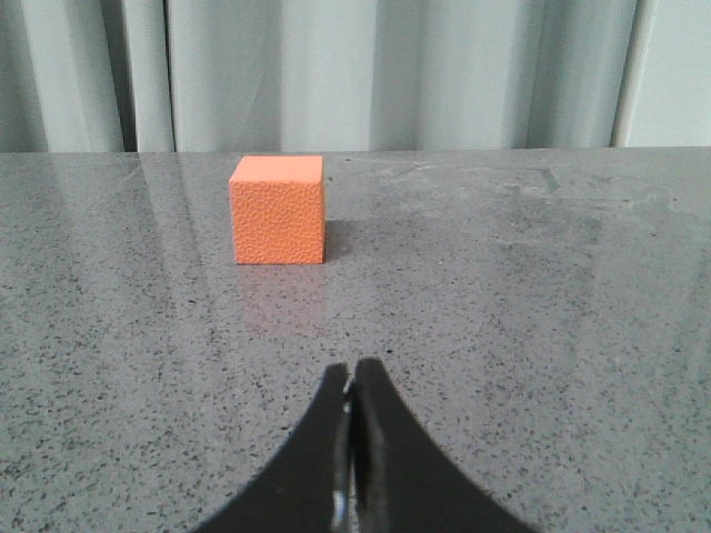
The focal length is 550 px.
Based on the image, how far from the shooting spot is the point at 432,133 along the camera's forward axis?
666 millimetres

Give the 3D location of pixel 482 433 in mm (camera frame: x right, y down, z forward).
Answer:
(55, 75, 230)

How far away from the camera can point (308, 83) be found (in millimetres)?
638

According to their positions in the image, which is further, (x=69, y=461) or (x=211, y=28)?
(x=211, y=28)

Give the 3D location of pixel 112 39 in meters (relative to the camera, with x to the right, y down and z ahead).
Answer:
(-0.267, -0.239, 0.616)

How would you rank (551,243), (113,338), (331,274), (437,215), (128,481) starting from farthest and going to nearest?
(437,215)
(551,243)
(331,274)
(113,338)
(128,481)

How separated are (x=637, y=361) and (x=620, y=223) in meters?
0.200

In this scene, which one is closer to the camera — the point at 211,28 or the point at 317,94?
the point at 211,28

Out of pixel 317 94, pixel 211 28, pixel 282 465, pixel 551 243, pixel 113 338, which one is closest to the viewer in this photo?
pixel 282 465

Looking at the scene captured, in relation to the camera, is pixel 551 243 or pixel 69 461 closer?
pixel 69 461

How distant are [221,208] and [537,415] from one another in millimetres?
324

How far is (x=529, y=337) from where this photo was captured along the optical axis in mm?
295

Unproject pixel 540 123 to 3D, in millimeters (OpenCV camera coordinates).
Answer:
(233, -161, 681)

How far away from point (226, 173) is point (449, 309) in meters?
0.333

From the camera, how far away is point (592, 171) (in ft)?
1.891

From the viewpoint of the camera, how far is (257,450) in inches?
8.70

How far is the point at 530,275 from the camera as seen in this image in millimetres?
361

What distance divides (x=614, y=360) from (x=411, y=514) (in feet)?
0.813

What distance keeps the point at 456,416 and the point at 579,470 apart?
5.1cm

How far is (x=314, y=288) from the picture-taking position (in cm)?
34.4

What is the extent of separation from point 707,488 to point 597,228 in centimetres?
26.4

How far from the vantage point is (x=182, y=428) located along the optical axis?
0.762 feet

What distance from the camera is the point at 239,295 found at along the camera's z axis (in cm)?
33.5
